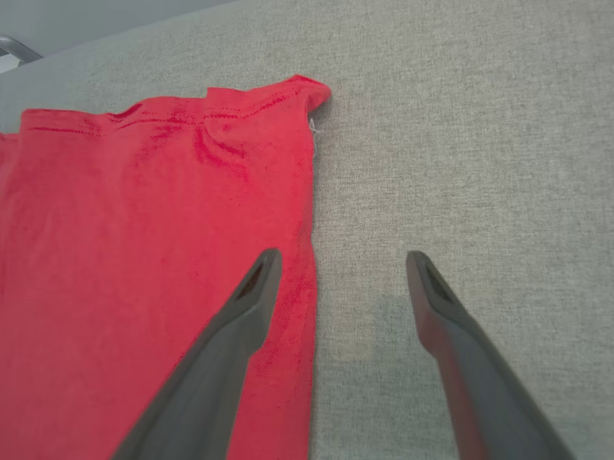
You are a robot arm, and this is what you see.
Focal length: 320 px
Input: How far away does point <240, 330> sit from the point where this was shot?
(A) 7.7 centimeters (B) 3.7 centimeters
Output: A
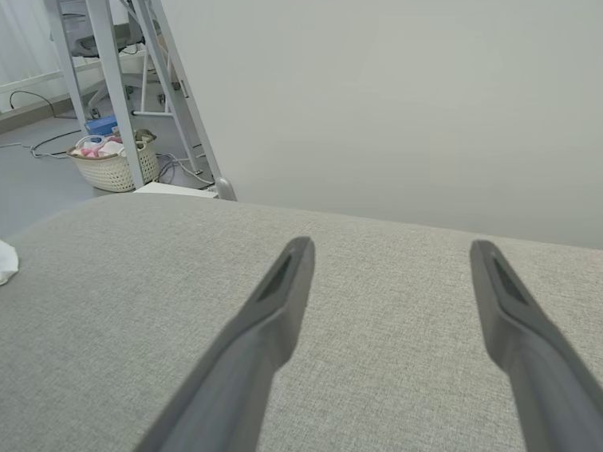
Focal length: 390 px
Input: How far away does point <96, 400> sit from the point where this was shot?
(A) 19.4 centimeters (B) 71.7 centimeters (C) 30.0 centimeters (D) 46.4 centimeters
Output: C
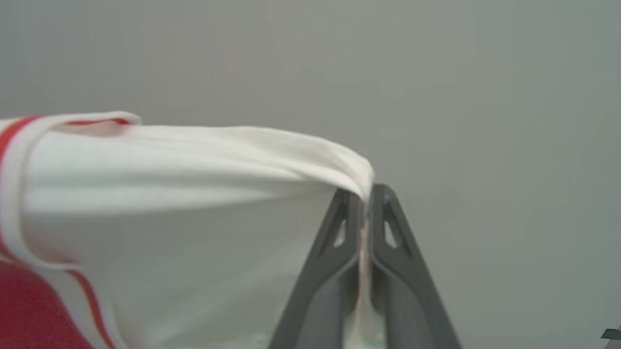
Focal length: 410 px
Input: How far away does point <39, 20> sit from the point where this was shot?
(A) 57.6 centimeters (B) 32.6 centimeters (C) 10.4 centimeters (D) 18.4 centimeters
Output: B
